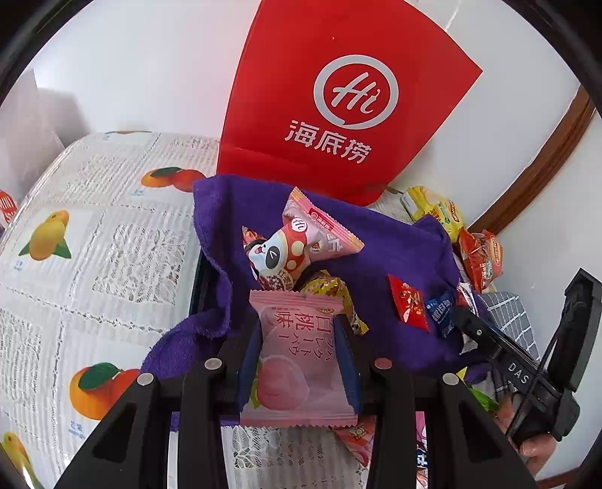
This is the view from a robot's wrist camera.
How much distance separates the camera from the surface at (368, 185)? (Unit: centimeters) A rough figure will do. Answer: ~29 centimeters.
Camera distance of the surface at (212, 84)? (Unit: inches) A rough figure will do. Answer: ~9 inches.
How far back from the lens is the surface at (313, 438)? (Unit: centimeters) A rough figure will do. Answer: ~14 centimeters.
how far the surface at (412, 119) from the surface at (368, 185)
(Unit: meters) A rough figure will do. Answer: ~0.11 meters.
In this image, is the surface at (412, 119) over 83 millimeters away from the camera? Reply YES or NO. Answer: YES.
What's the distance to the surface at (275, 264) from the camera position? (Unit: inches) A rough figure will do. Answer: ~7 inches.
